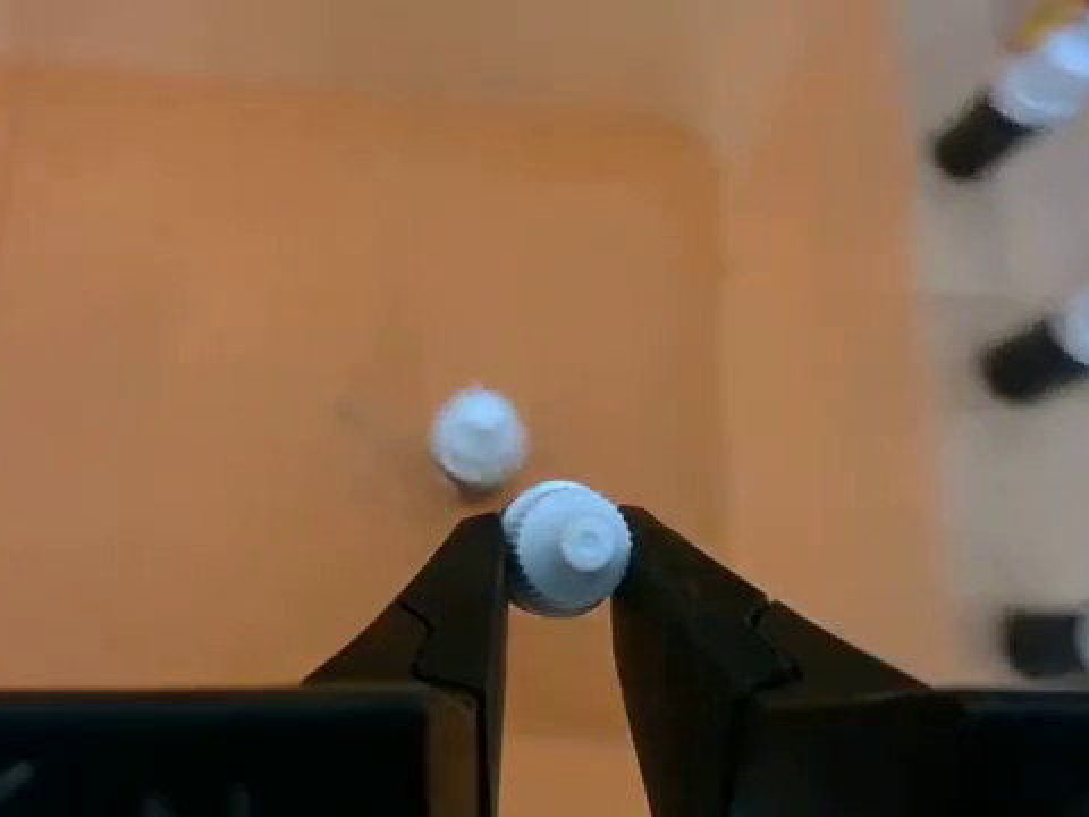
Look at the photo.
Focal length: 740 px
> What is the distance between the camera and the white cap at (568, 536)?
Estimated at 90 millimetres.
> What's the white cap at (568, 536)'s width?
Roughly 15 millimetres.
